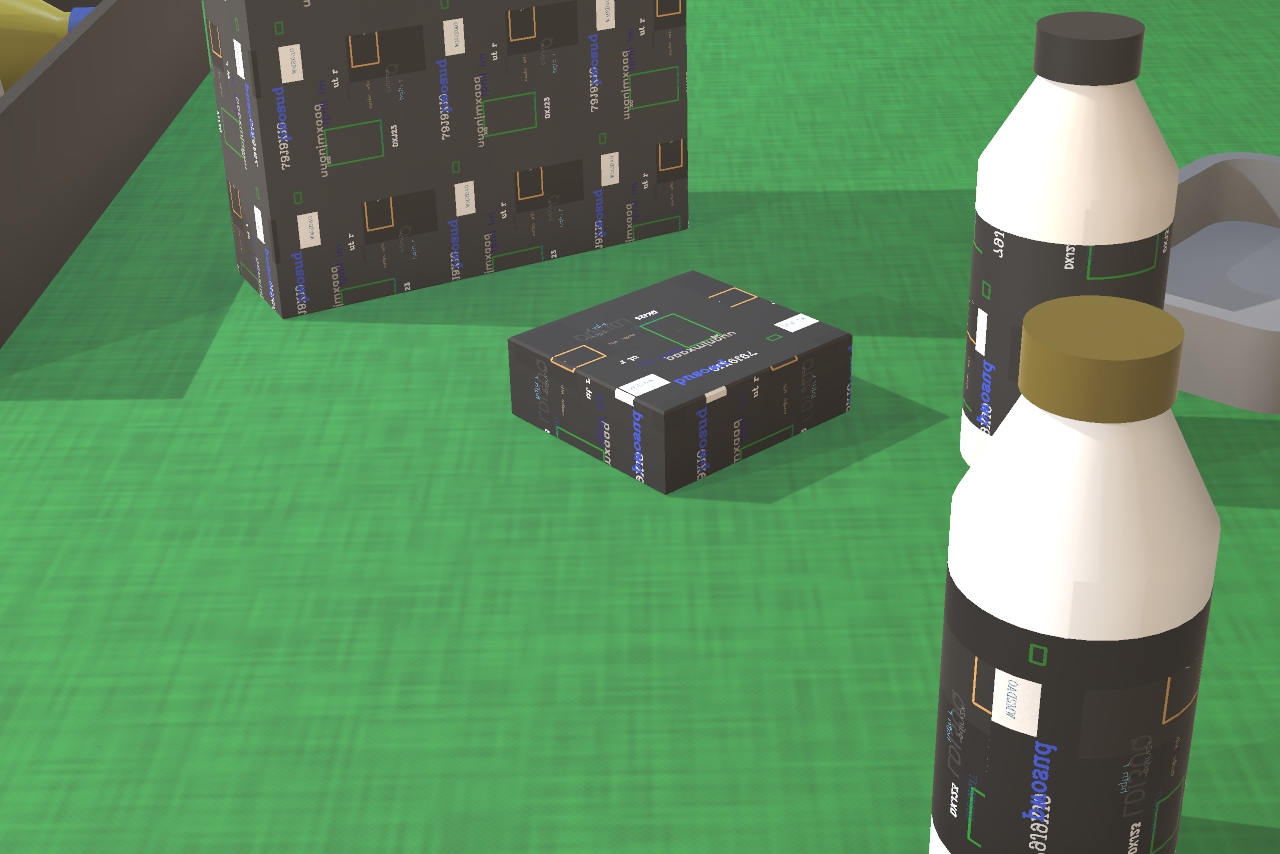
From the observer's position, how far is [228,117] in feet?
2.279

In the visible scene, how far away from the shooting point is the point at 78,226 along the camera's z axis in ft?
2.518

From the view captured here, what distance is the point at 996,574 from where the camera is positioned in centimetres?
36.1

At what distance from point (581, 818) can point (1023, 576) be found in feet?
0.439

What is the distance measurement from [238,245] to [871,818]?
1.292 ft

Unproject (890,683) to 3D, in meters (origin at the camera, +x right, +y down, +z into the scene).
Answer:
(0.065, 0.066, 0.482)

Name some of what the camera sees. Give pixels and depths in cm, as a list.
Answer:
- box [680,378]: 57.9 cm

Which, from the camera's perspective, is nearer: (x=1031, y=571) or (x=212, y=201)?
(x=1031, y=571)

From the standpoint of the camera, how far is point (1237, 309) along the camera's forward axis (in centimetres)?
67.9

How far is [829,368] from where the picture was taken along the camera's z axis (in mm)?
604

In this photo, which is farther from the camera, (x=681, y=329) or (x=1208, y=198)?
(x=1208, y=198)

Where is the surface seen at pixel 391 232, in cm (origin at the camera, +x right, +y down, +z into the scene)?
(-9.3, -7.3, 70.3)

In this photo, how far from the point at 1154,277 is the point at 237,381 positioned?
31.0 centimetres

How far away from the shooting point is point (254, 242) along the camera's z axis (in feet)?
2.311

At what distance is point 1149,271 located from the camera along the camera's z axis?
540 mm

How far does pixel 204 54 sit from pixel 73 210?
238 mm

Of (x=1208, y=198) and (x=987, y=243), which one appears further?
(x=1208, y=198)

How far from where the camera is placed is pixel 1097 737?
1.205 feet
